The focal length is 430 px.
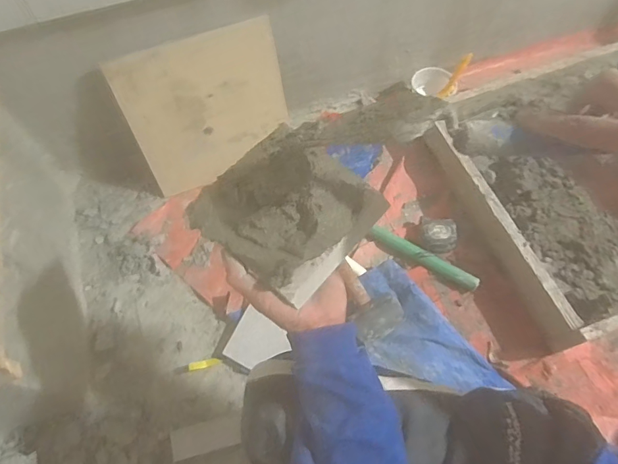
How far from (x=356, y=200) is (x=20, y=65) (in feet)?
1.973

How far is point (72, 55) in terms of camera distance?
684 mm

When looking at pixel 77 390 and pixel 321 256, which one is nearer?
pixel 321 256

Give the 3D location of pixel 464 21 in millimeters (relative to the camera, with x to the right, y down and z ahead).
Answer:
(335, -453, 932)

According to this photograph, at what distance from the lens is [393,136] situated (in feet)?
1.042

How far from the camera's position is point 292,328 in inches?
15.55

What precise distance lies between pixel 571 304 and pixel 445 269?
0.206 metres

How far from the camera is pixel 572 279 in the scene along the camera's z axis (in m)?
0.787

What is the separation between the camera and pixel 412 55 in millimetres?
957

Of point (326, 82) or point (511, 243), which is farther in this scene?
point (326, 82)

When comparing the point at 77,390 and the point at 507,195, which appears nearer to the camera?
the point at 77,390

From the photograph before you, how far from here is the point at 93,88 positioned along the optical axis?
2.407 feet

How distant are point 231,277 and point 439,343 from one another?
0.486 meters

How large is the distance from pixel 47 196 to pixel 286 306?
652 millimetres

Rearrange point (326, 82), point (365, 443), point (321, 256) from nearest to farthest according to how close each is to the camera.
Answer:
point (365, 443), point (321, 256), point (326, 82)

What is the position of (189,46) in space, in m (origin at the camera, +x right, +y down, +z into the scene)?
(-0.205, -0.318, 0.735)

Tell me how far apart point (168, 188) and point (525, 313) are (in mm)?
745

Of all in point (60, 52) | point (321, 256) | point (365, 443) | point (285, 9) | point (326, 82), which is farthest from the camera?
point (326, 82)

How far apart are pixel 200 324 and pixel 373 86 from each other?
651mm

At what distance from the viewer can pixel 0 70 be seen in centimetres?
65.9

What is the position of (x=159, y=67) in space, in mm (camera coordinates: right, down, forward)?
(-261, -287, 746)

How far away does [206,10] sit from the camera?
2.297 feet

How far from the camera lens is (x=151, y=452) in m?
0.716
